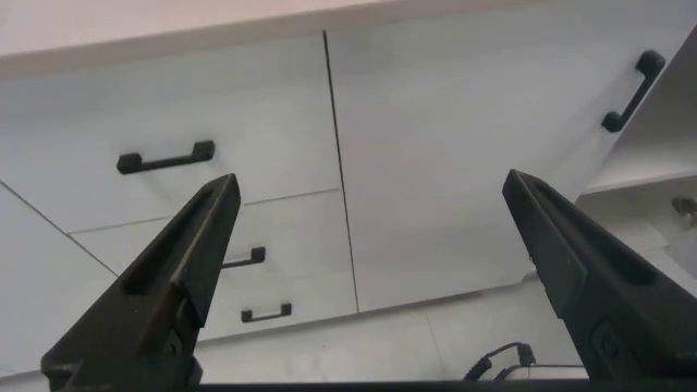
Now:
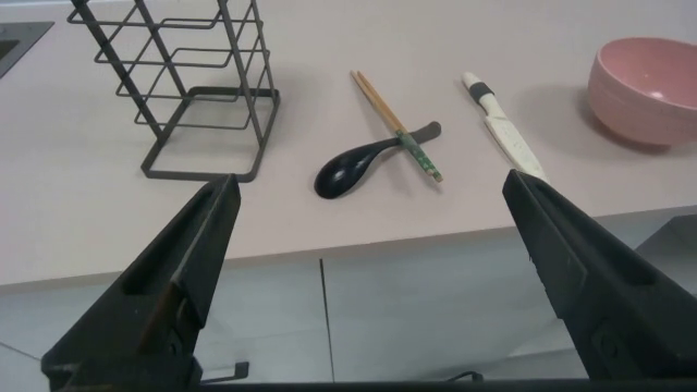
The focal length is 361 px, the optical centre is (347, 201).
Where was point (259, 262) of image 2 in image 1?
[261, 20]
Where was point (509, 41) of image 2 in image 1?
out of view
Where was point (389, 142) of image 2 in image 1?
out of view
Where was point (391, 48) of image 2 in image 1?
out of view
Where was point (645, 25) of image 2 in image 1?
out of view
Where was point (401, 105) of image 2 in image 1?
out of view
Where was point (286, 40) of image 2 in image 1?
out of view
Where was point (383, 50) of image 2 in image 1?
out of view
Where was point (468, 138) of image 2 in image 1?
out of view
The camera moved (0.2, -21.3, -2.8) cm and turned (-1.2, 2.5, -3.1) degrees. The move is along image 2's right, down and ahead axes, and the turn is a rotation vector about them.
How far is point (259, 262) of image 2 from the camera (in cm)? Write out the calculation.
Same point in image 1: (261, 20)
Lens distortion: small
With the camera's turn undone = (261, 20) rotated by (1.2, -2.5, 3.1) degrees = (254, 3)
Shift in y = 3 − 262 = -259 px
Pixels from centre = 3 − 201 = -198 px
Depth = (focal length × move down − pixels from centre × move ahead) / shift = (361 × (-21.3) − (-198) × (-2.8)) / (-259) = (-7689.3 − 554.4) / (-259) = -8243.7 / (-259) = 31.8 cm
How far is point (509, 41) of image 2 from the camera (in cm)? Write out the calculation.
Same point in image 1: out of view, so can't triangulate
Depth ≈ 60.1 cm
